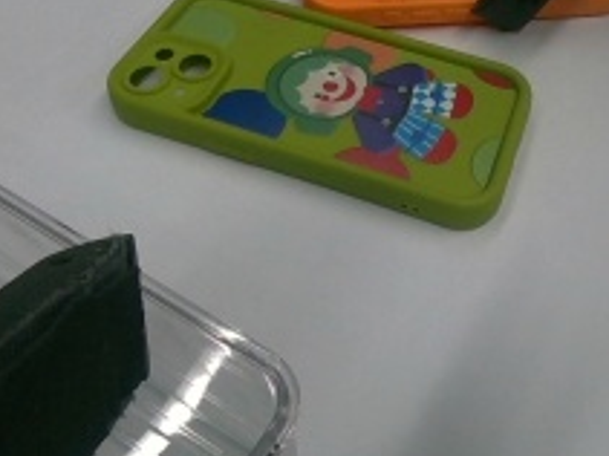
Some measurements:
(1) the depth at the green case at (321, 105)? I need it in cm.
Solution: About 23.1cm from the camera.
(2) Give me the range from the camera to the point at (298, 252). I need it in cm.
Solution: 20.9cm, roughly.
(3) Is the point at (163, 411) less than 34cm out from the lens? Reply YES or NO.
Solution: YES
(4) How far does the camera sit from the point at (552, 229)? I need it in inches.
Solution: Its depth is about 8.3in.
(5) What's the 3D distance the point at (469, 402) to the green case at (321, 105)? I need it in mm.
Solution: Roughly 117mm in a straight line.
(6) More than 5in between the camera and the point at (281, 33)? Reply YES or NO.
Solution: YES
